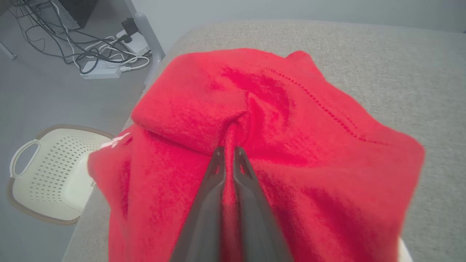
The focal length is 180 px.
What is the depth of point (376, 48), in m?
0.217
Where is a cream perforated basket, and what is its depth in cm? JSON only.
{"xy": [51, 188], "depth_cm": 51.8}
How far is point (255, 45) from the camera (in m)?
0.246
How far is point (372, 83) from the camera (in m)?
0.187
